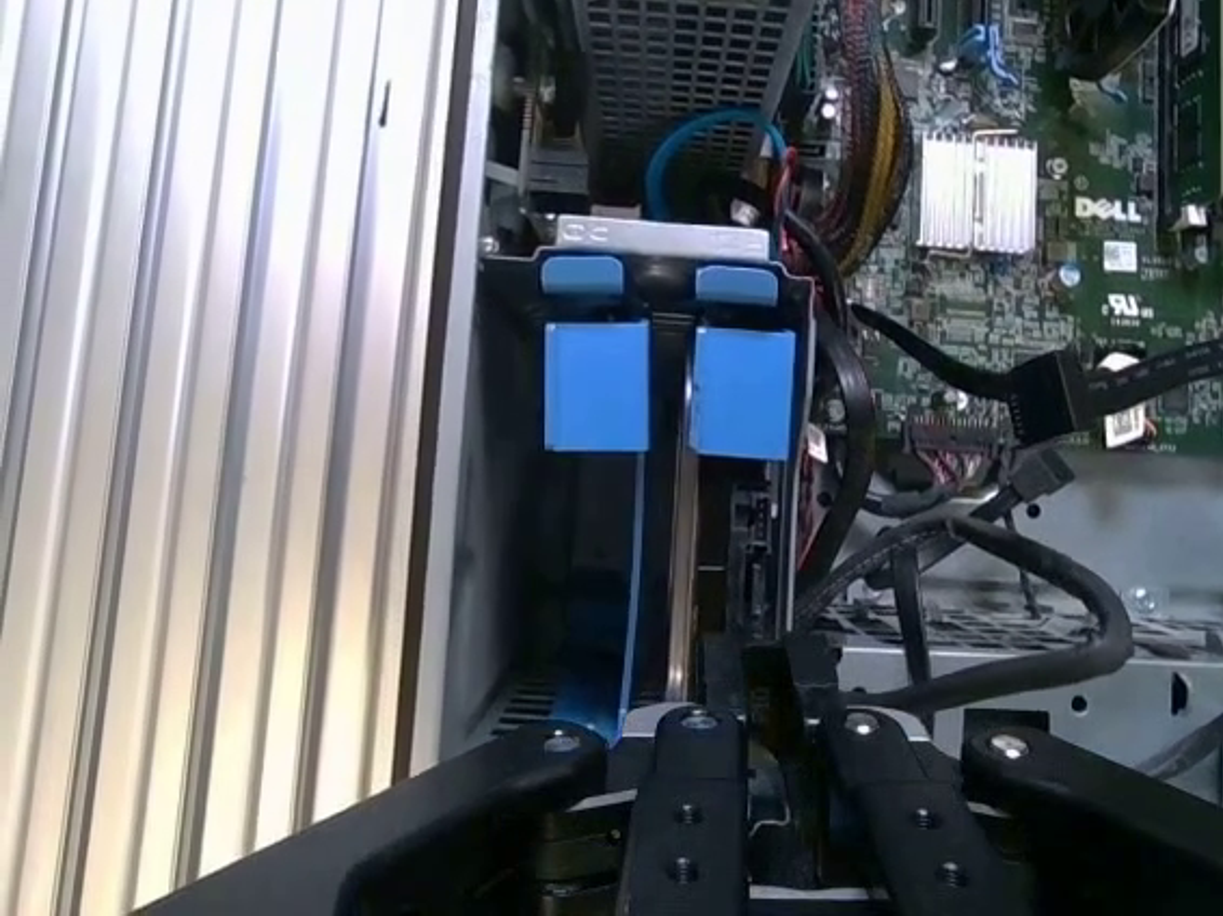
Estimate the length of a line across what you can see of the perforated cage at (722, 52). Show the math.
Actual size ≈ 5.2 cm
Edge pixels: (589, 69), (797, 43)
Size in the image = √((797 − 589)² + (69 − 43)²) = 210 px
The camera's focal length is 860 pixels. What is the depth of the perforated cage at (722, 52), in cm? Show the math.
Depth = focal length × actual size ÷ size in the image = 860 × 5.2 ÷ 210 = 21.3 cm
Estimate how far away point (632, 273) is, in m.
0.178
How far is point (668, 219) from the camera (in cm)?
24.5
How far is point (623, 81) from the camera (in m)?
0.221
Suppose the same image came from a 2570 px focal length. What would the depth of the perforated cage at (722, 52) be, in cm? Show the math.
Depth = focal length × actual size ÷ size in the image = 2570 × 5.2 ÷ 210 = 63.6 cm
